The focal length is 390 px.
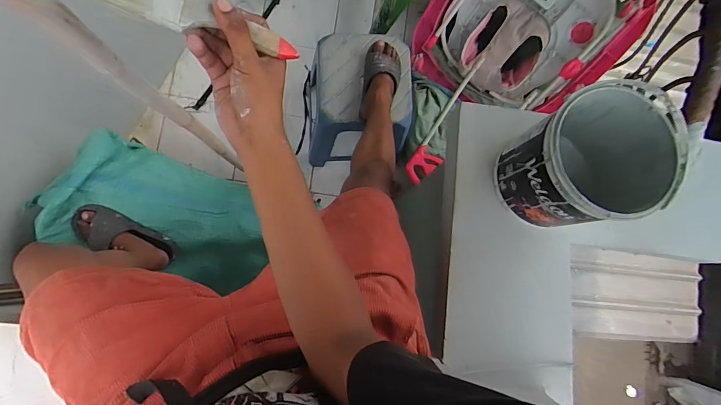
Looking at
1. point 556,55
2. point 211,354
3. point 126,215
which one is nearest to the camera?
point 211,354

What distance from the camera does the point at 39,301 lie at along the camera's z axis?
52.4cm

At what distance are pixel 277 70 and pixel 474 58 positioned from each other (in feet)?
3.622

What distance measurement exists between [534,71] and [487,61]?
16.1 centimetres

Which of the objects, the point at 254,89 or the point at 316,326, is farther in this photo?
the point at 316,326

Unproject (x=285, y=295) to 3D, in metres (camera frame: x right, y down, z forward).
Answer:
(-0.079, 0.099, 0.413)

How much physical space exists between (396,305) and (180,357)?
0.271 m

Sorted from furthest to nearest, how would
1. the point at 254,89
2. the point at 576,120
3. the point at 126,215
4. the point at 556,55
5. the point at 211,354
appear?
1. the point at 556,55
2. the point at 126,215
3. the point at 576,120
4. the point at 211,354
5. the point at 254,89

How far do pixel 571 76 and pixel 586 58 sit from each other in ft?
0.205

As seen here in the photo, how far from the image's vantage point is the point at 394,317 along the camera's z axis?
0.503 metres

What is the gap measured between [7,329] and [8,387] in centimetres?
8.3

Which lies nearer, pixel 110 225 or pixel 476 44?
pixel 110 225

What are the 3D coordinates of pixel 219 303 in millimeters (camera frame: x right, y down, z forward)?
(-201, 144, 559)

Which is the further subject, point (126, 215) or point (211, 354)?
point (126, 215)

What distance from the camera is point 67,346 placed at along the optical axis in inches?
18.96

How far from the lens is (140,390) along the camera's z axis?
444 millimetres

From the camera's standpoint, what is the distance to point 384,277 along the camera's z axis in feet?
1.844

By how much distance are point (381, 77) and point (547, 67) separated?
62.5cm

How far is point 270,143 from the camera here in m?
0.375

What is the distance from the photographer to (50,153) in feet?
3.487

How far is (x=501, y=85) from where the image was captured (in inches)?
52.82

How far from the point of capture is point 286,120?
1558mm

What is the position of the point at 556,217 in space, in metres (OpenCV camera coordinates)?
(0.288, 0.021, 0.573)
